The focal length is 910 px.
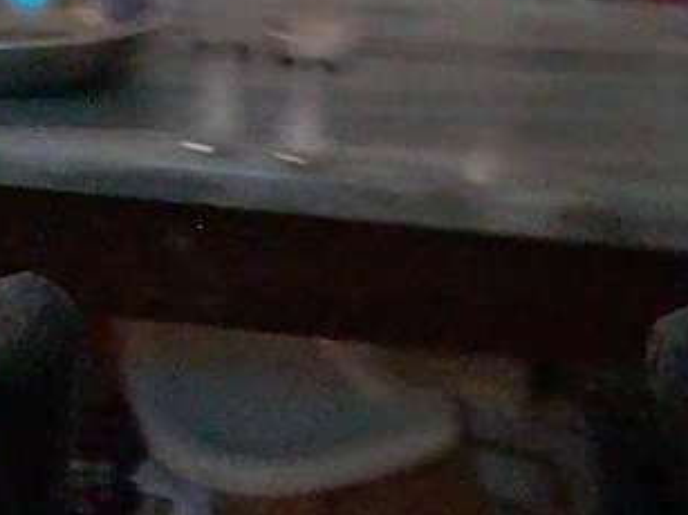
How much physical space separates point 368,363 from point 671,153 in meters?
0.376

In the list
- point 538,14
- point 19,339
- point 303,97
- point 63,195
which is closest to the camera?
point 19,339

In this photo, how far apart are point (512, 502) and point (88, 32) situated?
1.721 feet

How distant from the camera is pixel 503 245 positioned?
13.40 inches

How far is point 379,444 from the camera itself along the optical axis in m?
0.715

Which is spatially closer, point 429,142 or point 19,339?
point 19,339

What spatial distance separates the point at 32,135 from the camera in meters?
0.352

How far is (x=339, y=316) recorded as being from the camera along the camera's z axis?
35.9 cm

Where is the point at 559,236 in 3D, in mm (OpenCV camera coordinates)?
(78, -8, 338)

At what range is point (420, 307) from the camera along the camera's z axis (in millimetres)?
355

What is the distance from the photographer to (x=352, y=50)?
0.491 metres

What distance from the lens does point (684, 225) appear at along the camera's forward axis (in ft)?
1.172

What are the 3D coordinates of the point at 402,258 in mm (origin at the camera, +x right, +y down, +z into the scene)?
(21, 1, 346)

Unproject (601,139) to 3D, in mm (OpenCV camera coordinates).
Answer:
(117, -53, 421)

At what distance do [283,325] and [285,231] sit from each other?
0.141ft

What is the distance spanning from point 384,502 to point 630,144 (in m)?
0.416

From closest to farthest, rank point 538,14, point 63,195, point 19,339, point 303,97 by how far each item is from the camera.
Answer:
point 19,339
point 63,195
point 303,97
point 538,14

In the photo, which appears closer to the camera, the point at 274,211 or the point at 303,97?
the point at 274,211

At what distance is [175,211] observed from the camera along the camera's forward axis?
13.41 inches

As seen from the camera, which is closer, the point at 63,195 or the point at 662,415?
the point at 662,415

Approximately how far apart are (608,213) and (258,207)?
0.134 metres

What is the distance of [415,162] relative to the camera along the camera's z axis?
0.376 meters

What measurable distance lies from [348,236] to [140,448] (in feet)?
1.584
